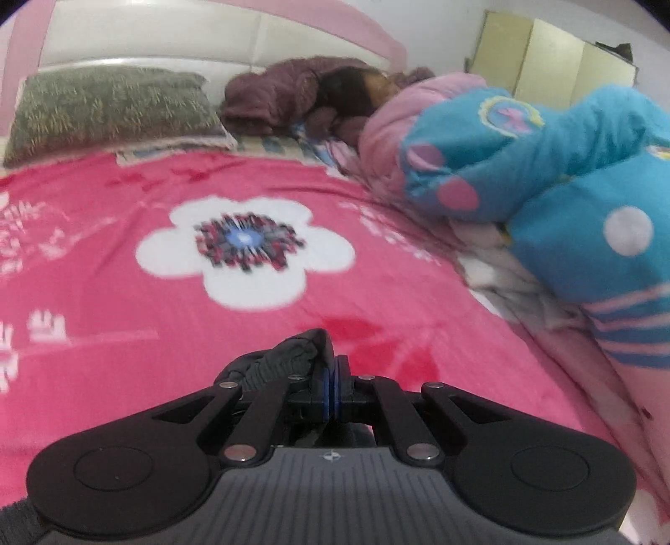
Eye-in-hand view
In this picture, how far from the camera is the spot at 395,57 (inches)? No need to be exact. 41in
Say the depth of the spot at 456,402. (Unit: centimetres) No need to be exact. 8cm
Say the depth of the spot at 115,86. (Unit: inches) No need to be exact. 15in
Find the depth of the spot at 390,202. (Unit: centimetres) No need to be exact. 56cm
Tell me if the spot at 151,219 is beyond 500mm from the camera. nope
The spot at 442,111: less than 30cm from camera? nope
